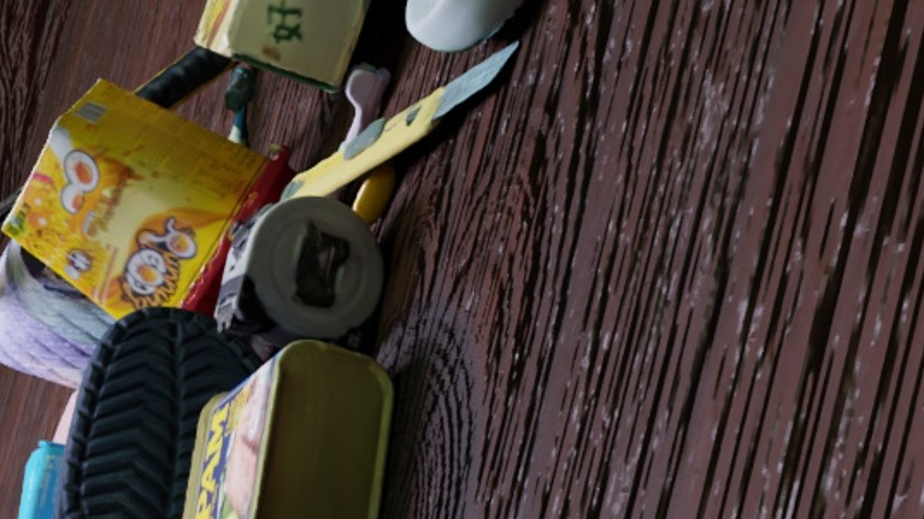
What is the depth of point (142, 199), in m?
0.767
